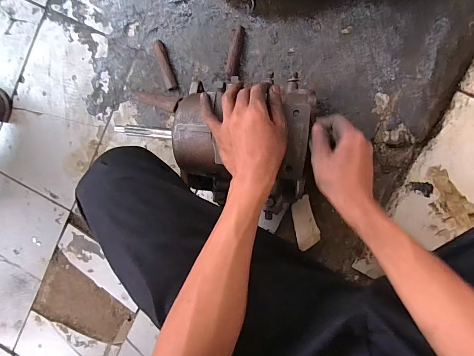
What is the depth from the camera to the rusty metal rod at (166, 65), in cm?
64.3
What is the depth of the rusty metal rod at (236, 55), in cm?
61.6
